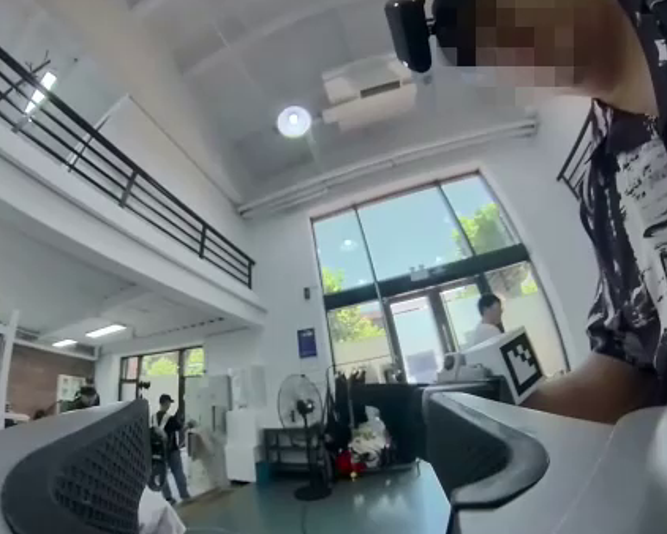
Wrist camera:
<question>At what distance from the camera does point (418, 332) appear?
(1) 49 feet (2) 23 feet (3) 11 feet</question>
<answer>(3)</answer>
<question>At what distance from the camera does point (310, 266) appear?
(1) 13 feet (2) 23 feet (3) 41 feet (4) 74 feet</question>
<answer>(1)</answer>
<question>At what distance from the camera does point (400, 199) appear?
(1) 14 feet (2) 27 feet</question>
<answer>(1)</answer>
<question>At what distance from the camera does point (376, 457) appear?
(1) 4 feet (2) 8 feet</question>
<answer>(2)</answer>
